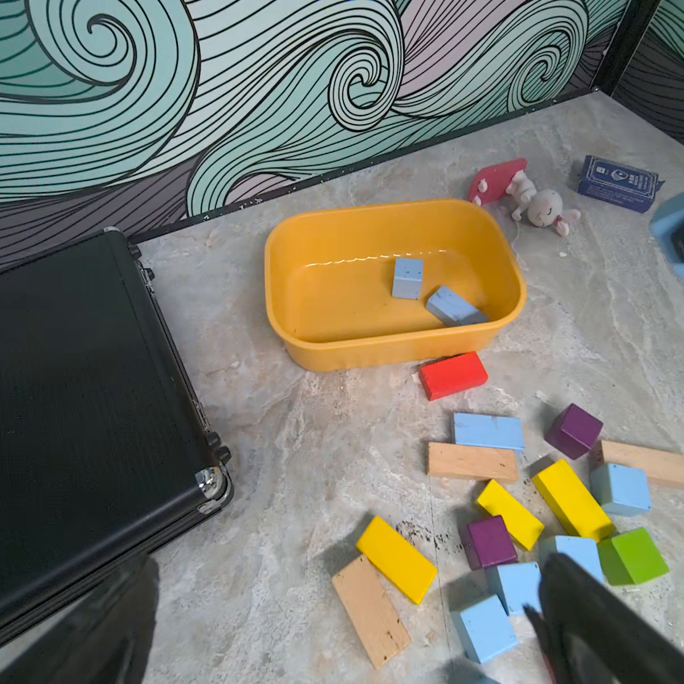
Judging by the image, how wide do you think the tan plank at (383, 635) is?
approximately 0.029 metres
Estimate the camera's range to the blue brick at (482, 623).
approximately 0.261 metres
what is distance of the yellow tray at (341, 324) to the camera
approximately 0.418 metres
The tan plank at (383, 635) is how far from the camera?
approximately 0.258 metres
